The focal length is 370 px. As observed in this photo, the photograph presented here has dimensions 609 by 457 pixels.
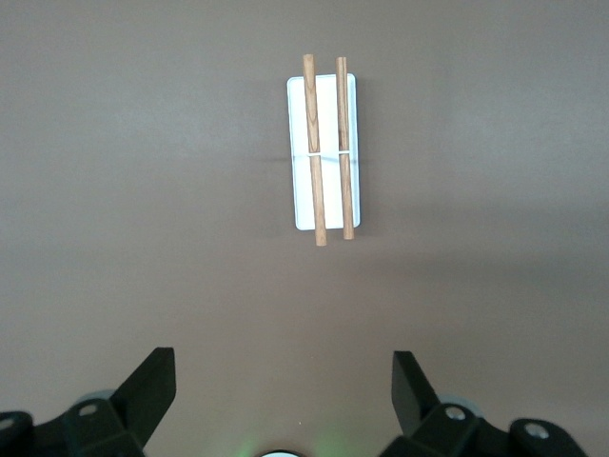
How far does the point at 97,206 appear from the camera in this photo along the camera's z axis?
621 millimetres

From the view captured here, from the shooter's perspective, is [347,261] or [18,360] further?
[18,360]

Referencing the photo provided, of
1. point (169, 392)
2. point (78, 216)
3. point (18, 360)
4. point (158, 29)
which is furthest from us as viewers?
point (18, 360)

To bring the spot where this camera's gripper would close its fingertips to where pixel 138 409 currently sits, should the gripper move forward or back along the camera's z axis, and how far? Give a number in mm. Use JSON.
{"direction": "back", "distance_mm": 44}

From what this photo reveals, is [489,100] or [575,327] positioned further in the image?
[575,327]

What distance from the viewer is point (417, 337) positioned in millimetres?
650

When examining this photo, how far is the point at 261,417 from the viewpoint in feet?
2.256

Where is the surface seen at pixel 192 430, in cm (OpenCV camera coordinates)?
(-21.8, 37.7, 69.6)

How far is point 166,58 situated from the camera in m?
0.574

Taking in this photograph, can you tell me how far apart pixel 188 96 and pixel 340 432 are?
0.651 metres

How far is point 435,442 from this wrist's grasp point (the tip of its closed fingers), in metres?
0.082

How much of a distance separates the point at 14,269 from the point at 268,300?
45.2 cm

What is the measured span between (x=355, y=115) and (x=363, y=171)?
0.089m

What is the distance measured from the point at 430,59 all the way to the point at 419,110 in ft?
0.255

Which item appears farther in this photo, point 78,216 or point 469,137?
point 78,216

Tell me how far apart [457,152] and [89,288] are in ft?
2.194

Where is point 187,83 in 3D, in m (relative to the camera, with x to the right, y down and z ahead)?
(-0.189, -0.236, 0.581)

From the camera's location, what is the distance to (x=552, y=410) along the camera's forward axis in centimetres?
66.7

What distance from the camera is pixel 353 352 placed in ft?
2.159

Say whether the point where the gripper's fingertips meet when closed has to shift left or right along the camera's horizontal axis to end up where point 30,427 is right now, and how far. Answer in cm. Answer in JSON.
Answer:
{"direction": "left", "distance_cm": 7.2}

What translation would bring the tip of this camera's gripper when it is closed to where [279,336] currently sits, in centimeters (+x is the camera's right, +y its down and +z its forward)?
(-4.0, 12.3, 49.2)

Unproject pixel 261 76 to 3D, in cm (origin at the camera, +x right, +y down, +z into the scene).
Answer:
(-7.3, -24.4, 57.6)

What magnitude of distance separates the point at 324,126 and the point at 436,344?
0.423m

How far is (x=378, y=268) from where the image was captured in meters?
0.628

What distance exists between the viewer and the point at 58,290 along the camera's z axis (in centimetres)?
65.1

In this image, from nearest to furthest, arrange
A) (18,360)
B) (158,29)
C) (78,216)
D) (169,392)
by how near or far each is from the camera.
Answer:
(169,392) < (158,29) < (78,216) < (18,360)

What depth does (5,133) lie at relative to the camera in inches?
23.67
